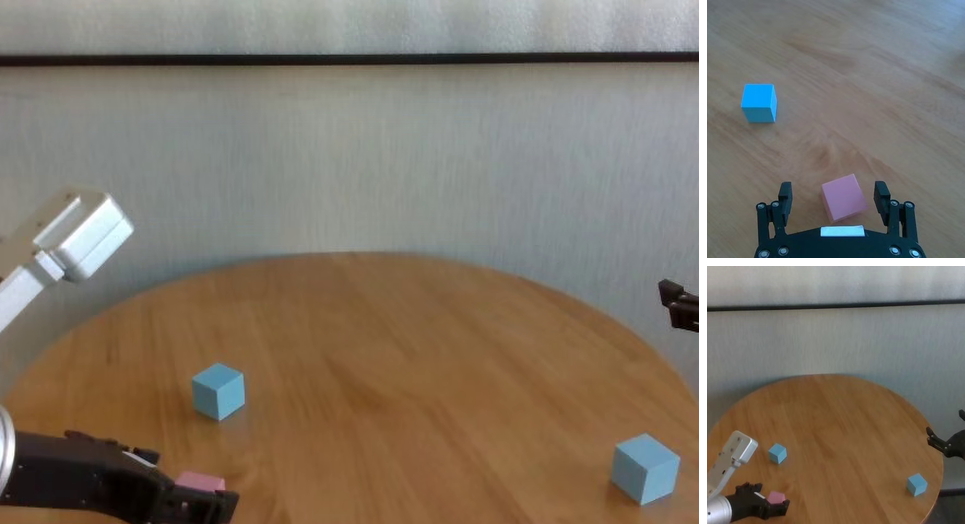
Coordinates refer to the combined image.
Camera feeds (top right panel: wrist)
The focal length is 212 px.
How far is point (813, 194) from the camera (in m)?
0.201
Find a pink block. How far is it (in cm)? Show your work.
Pixel: (843, 197)
Edge pixels: (837, 179), (849, 215)
Size in pixels = sqrt((849 - 837)**2 + (215 - 179)**2) = 38 px
Actual size ~ 3.0 cm
Depth = focal length * actual size / size in pixels = 212 * 3.0 / 38 = 16.7 cm
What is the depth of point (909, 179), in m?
0.212
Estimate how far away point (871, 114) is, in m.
0.247
